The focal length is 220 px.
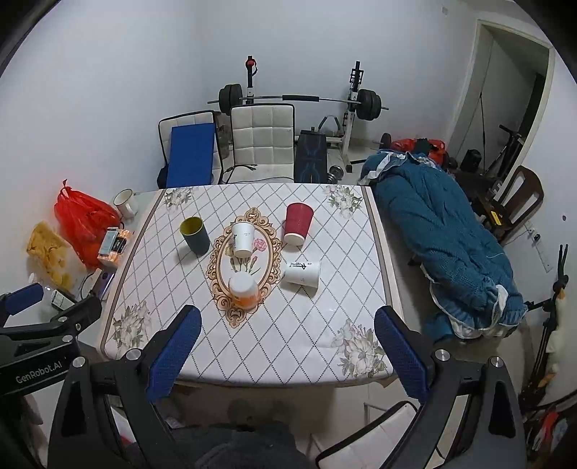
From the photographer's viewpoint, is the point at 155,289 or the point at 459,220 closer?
the point at 155,289

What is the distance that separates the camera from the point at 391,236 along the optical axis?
1635mm

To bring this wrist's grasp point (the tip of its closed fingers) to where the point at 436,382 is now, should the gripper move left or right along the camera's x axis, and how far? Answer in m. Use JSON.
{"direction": "right", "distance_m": 0.057}

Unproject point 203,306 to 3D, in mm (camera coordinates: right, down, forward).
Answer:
(-228, 165, 565)

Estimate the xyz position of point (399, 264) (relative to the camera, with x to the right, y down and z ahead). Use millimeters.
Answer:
(835, 140, 1491)

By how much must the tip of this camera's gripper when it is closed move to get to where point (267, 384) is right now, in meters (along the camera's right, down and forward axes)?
(-0.045, 0.293, 0.326)

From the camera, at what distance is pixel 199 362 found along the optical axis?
473mm

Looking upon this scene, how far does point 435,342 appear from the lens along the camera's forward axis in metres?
0.989

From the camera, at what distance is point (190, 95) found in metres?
1.485

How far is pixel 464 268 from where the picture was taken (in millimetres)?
928

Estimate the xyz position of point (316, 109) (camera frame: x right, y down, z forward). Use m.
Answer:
(0.319, -1.467, 2.063)

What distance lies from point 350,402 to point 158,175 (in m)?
1.847

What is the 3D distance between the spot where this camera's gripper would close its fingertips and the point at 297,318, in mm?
450

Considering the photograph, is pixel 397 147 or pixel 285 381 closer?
pixel 285 381

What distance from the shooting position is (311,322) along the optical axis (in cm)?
54.6

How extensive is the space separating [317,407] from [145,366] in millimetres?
1237

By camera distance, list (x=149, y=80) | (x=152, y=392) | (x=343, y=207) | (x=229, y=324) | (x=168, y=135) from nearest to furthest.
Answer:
(x=152, y=392) < (x=229, y=324) < (x=343, y=207) < (x=149, y=80) < (x=168, y=135)

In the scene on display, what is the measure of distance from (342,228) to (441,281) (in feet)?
2.540

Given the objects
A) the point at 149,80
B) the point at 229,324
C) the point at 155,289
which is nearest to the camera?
the point at 229,324

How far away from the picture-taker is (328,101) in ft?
6.511

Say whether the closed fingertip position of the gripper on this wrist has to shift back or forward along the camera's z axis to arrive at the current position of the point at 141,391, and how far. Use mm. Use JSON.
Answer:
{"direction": "back", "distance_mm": 75}

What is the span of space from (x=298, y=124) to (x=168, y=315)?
233.6cm

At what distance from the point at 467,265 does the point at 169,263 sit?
4.717ft

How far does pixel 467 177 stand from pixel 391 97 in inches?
58.34

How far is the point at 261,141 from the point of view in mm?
1338

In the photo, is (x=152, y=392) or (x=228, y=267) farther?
(x=228, y=267)

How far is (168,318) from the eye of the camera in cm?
53.6
